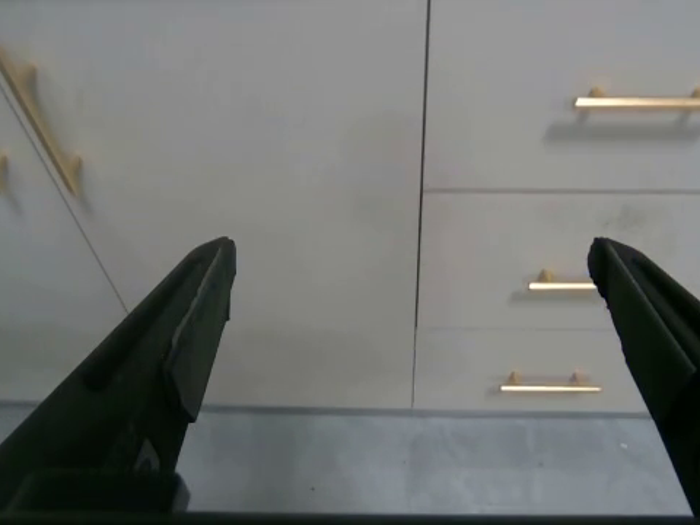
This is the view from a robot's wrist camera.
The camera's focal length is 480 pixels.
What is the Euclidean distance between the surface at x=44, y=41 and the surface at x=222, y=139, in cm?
About 14.2 cm.
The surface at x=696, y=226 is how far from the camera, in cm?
About 43.5 cm.
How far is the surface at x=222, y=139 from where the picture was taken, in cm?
Somewhere near 41.2 cm.
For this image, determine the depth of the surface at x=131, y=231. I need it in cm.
49.4 cm or so.
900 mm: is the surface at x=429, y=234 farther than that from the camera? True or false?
false
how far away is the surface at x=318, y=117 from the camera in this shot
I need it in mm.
About 390 mm from the camera.
